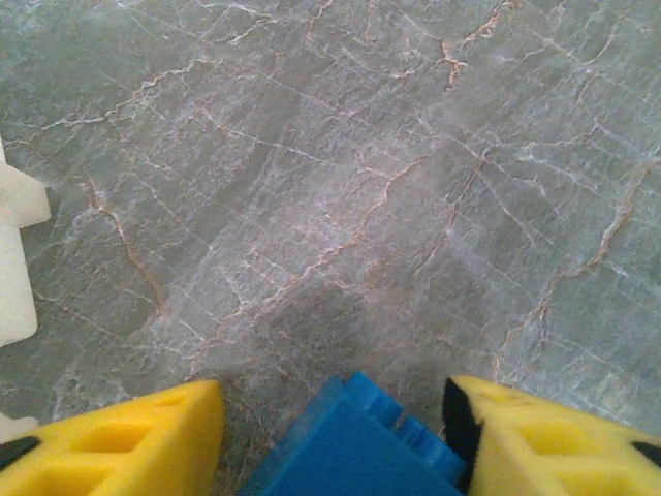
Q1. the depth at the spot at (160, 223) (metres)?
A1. Approximately 0.108 metres.

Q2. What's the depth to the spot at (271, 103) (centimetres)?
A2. Looks like 11.6 centimetres.

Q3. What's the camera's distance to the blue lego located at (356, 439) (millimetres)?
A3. I'd estimate 71 millimetres.

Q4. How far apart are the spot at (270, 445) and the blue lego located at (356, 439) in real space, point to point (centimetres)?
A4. Estimated: 3.7 centimetres.

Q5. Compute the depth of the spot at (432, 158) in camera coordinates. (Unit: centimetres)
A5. Close to 11.5 centimetres.

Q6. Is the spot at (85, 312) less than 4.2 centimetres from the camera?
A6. no

